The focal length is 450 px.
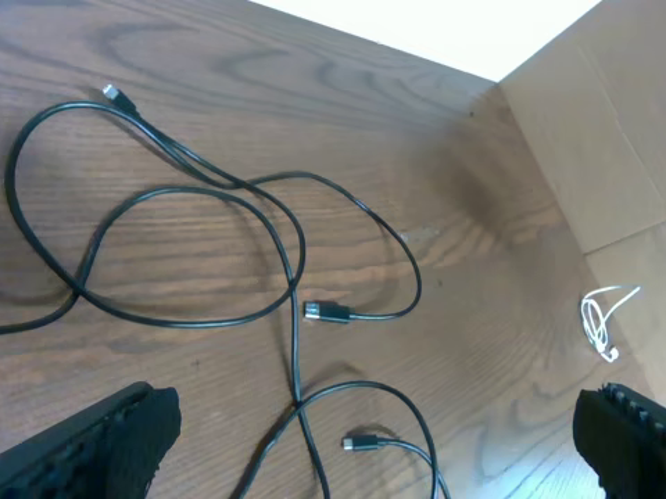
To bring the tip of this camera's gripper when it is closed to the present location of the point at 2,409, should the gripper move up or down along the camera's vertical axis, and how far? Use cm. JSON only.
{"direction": "down", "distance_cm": 4.9}

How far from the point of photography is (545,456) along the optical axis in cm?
51.1

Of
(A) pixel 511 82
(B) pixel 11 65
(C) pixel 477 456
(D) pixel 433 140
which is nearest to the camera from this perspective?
(B) pixel 11 65

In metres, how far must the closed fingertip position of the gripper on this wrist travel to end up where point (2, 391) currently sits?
0.242

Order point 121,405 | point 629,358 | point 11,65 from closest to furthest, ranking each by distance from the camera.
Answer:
point 121,405
point 11,65
point 629,358

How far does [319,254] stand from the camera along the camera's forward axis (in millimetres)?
427

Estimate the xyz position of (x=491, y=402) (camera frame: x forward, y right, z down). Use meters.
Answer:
(0.492, 0.180, 0.173)

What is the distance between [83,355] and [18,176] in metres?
0.120

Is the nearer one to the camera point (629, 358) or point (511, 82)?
point (629, 358)

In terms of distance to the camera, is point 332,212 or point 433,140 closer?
point 332,212

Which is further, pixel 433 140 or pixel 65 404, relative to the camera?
pixel 433 140

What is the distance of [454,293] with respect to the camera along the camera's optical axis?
533mm

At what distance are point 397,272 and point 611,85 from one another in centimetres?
63.2

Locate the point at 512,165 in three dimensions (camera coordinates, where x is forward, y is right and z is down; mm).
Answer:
(816, 339, -158)

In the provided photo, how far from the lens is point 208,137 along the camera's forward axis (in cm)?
40.4

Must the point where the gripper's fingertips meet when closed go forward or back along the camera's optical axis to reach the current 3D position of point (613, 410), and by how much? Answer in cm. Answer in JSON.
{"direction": "back", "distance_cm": 1.8}

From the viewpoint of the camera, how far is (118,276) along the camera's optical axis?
1.018ft

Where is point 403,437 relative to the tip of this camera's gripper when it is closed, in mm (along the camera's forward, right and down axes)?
(301, 54, 134)

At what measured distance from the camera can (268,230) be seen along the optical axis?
1.313 ft

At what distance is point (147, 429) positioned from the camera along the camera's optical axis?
86 millimetres

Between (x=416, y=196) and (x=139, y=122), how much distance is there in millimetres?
331

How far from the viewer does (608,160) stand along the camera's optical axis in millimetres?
805

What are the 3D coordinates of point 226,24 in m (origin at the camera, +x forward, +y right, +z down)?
(0.481, -0.109, -0.235)

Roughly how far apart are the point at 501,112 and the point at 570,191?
0.703 feet

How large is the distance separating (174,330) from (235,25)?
33.8 centimetres

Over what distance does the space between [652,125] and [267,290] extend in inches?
30.23

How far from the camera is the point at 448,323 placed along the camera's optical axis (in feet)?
1.651
